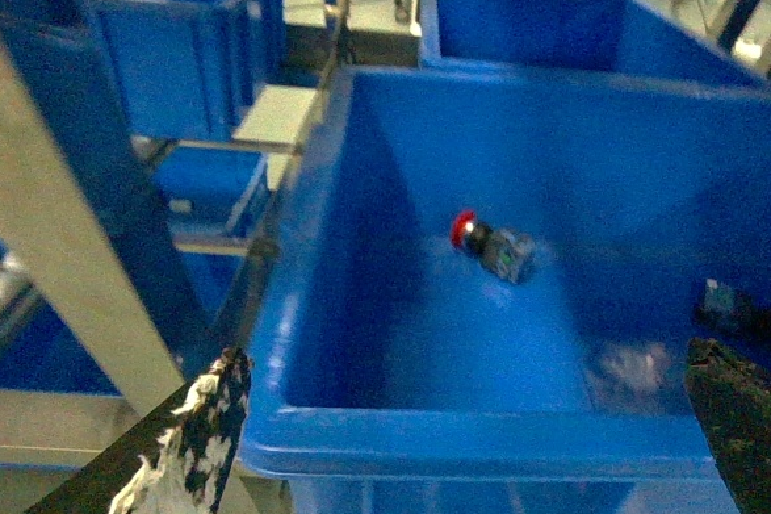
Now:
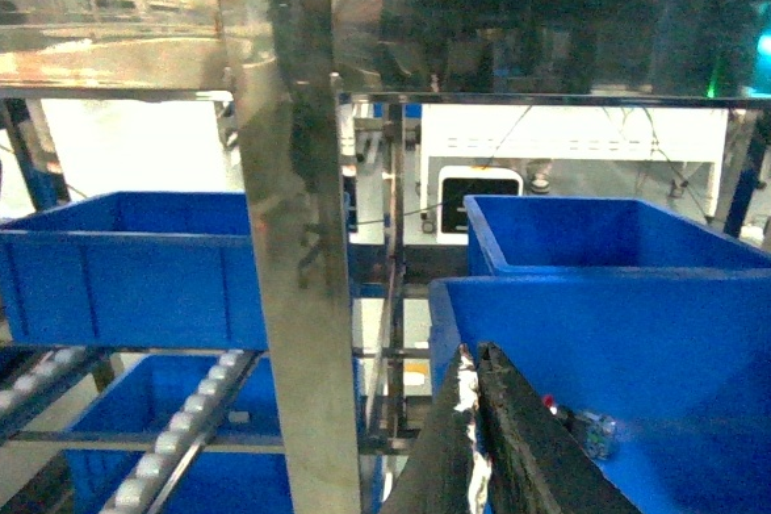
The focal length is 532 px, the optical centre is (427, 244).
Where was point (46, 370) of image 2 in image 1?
out of view
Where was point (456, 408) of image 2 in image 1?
on the gripper
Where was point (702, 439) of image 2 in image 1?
[625, 267]
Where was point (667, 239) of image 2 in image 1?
[649, 46]
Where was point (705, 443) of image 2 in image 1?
[628, 272]
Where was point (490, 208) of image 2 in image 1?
out of view
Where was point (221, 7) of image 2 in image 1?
out of view
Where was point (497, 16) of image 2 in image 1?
out of view
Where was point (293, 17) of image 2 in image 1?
out of view
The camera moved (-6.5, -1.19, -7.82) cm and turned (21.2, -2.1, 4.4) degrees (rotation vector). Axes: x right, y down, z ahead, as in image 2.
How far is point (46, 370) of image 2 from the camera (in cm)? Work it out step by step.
Same point in image 1: out of view, so can't triangulate
Depth by eye ≈ 71.8 cm
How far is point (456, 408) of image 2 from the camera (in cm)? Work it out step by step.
Same point in image 1: it moves with the camera, so can't triangulate
Depth by eye ≈ 8.1 cm
